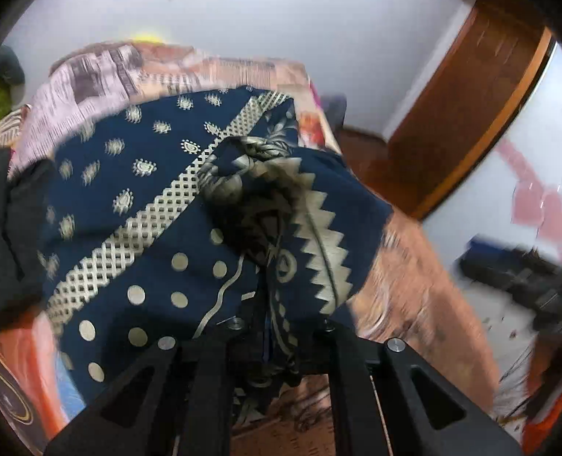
Q1. What distance is pixel (x=226, y=346) from the camera at?
A1. 6.3 centimeters.

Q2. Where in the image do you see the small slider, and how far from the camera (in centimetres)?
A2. I can't spot any small slider.

Q3. Tell me how far it is between pixel (x=140, y=335) and pixel (x=289, y=396).
A3. 8.5 centimeters.

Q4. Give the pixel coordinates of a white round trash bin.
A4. I can't tell, because I don't see any white round trash bin.

